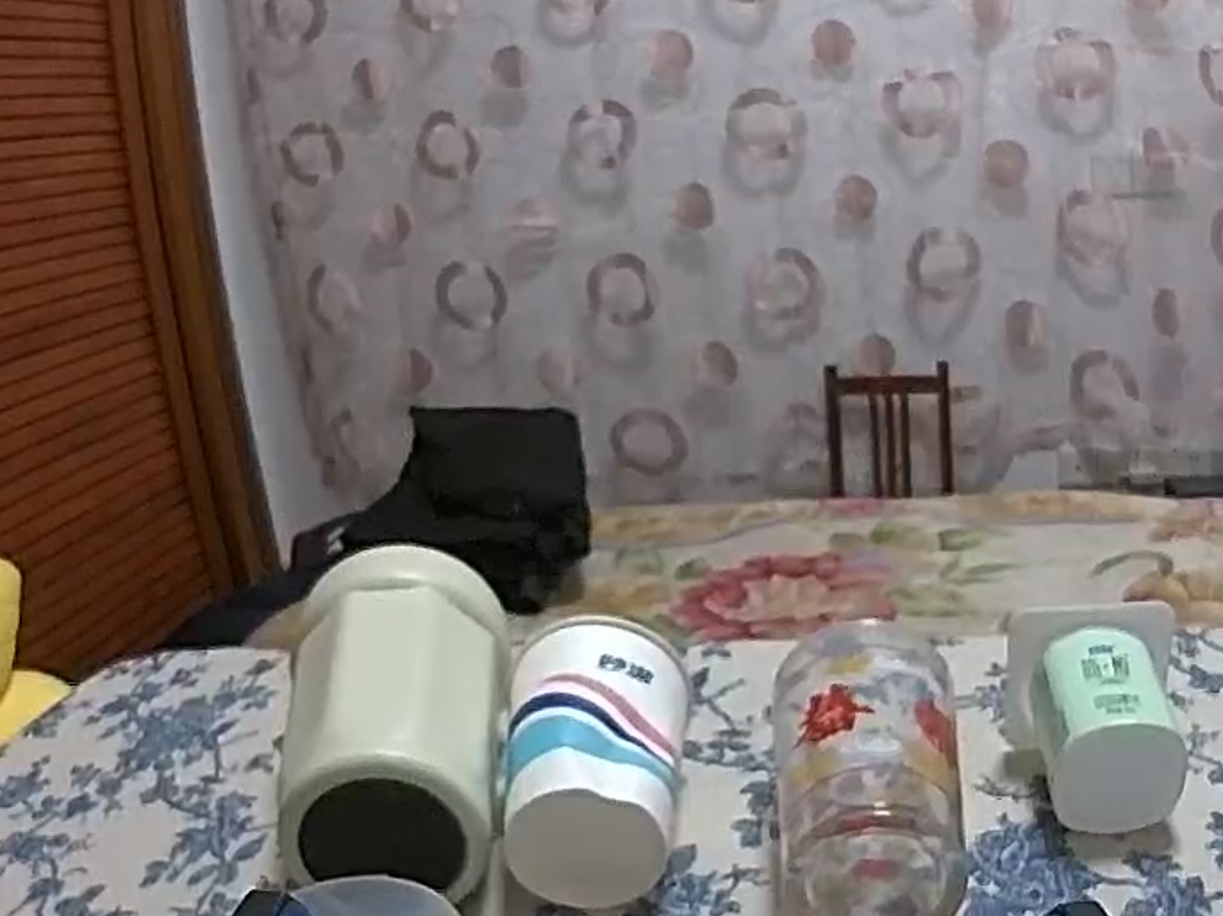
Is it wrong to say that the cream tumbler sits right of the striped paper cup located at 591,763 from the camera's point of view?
Yes.

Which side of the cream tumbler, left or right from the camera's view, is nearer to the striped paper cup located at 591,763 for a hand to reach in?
Right.

